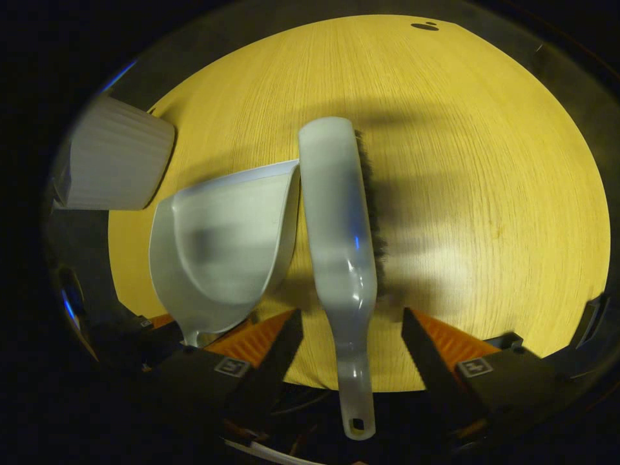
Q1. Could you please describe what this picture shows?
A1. A wide-angle view from a gripper shows a pale hand brush and a matching dustpan on a light wood-grain surface, with a white ribbed container at the left.

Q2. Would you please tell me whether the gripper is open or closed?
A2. The gripper is open, with a gap between its two fingers.

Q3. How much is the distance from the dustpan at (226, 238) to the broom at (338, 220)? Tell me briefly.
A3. Around 0.120 m.

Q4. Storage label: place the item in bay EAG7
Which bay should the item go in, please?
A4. Bay EAG7.

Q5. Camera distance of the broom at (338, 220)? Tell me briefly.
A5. Looks like 0.127 m.

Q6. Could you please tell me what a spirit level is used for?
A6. A spirit level is used to check whether a surface is perfectly horizontal or vertical.

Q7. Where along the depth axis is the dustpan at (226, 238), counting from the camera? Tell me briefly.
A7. I'd estimate 0.195 m.

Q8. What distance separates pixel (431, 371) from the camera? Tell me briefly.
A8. The depth is 0.071 m.

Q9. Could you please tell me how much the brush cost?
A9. Sorry, the photo can't show that.

